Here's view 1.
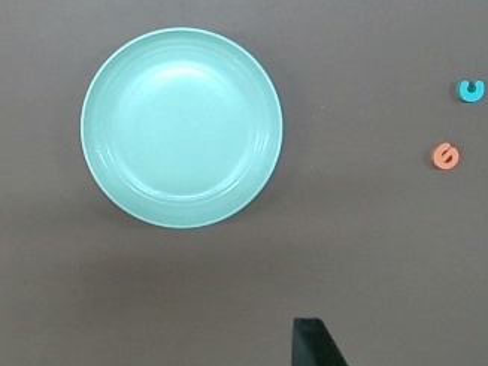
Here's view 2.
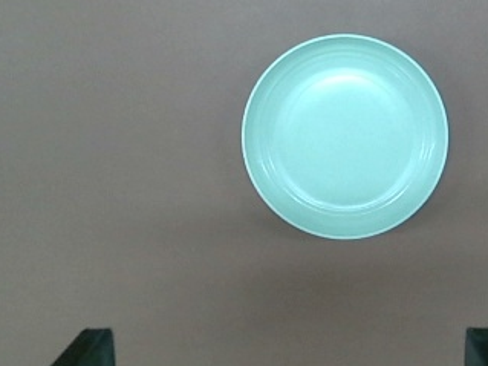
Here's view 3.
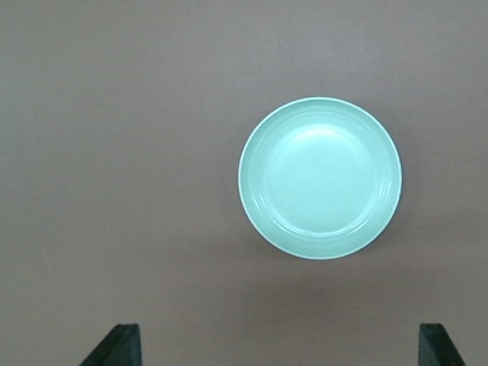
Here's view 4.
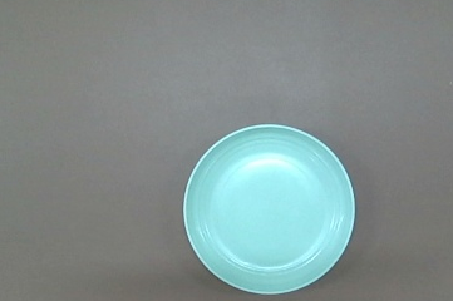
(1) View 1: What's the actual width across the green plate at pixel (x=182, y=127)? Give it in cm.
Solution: Around 19.7cm
